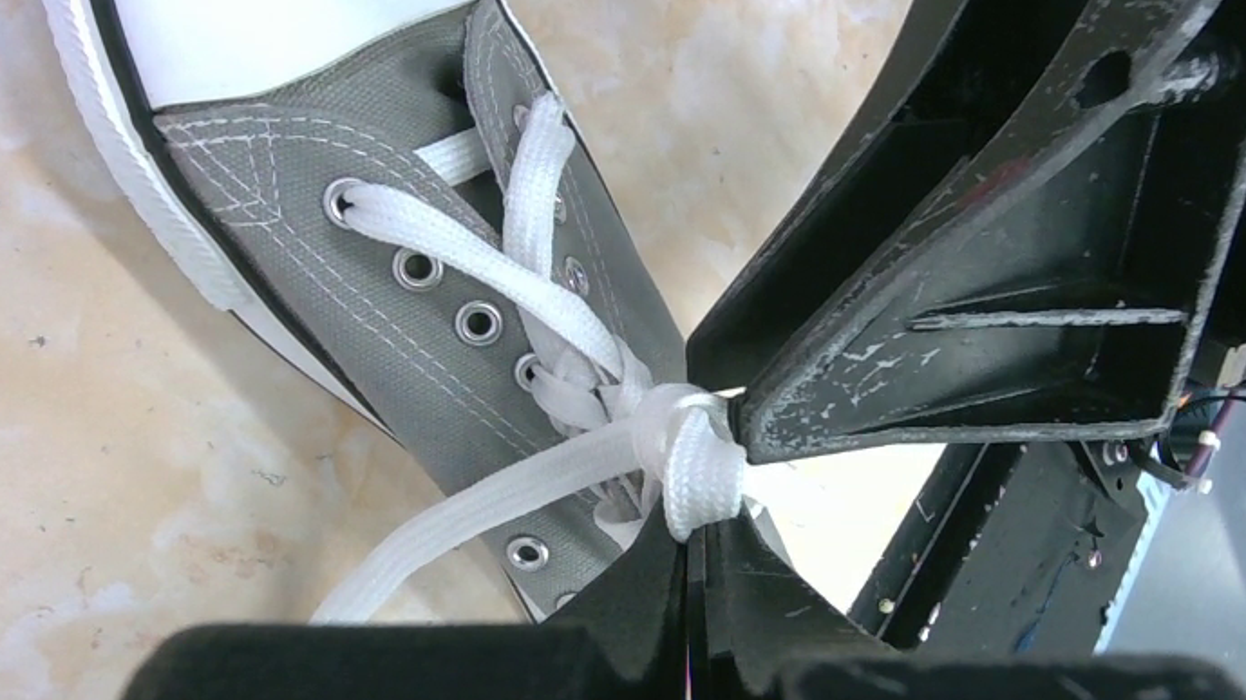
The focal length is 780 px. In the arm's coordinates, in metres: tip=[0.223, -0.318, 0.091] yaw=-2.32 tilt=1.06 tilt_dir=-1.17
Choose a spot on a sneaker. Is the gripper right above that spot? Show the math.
Sneaker: at (313, 98)
Going straight down, the gripper lands at: (531, 481)
Error right in the picture ≈ -0.064 m
Error up in the picture ≈ 0.072 m
Picture right, in the arm's axes = (cos(yaw), sin(yaw)) = (cos(-2.32), sin(-2.32)) = (-0.681, -0.732)
Picture up, in the arm's axes = (-sin(yaw), cos(yaw)) = (0.732, -0.681)
Move = error right × picture right + error up × picture up = -0.064 × (-0.681, -0.732) + 0.072 × (0.732, -0.681) = (0.096, -0.002) m
Target = tip + move = (0.223, -0.318) + (0.096, -0.002) = (0.319, -0.320) m
Length of the move = √(0.096² + (-0.002)²) = 0.096 m
Lined up (within 0.02 m)? 0.096 ≥ 0.02, so no
